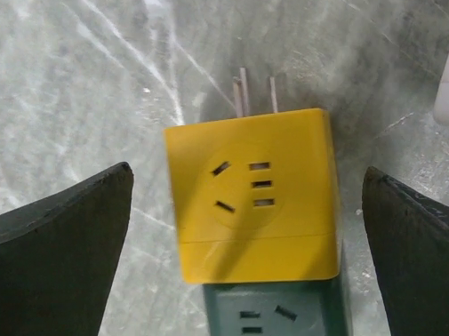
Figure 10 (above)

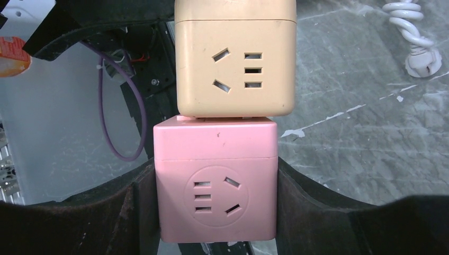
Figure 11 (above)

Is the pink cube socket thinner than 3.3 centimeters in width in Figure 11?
No

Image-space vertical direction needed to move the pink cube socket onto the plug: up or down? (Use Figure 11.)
up

